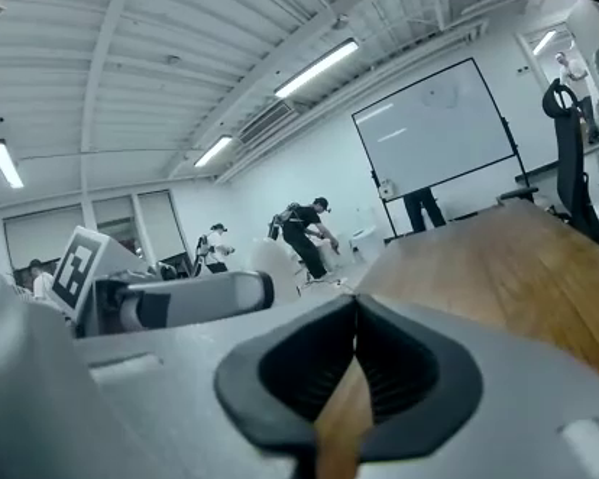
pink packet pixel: no pink packet visible
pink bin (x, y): not in frame
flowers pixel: not visible
the spot at pixel (181, 170) distance from lens: 4.28 m
